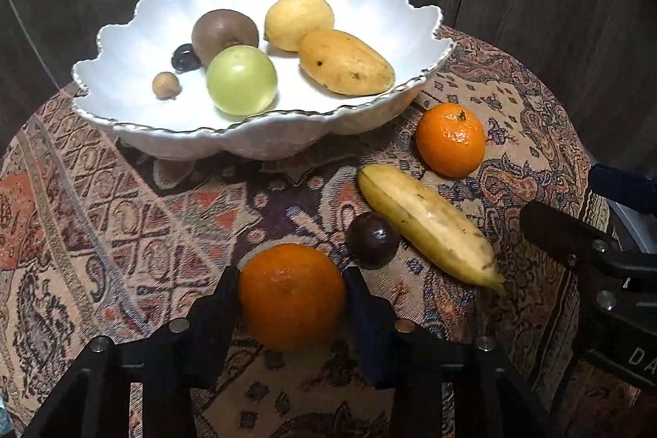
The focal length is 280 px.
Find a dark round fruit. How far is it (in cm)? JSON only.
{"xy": [373, 239], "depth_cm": 12.4}
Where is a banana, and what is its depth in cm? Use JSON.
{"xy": [426, 221], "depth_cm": 12.3}
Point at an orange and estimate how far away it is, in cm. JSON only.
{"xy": [292, 296], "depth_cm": 9.7}
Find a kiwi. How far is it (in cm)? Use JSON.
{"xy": [224, 32], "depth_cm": 17.5}
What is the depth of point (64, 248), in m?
0.146
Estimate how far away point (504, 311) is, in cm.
11.4
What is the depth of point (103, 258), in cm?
14.4
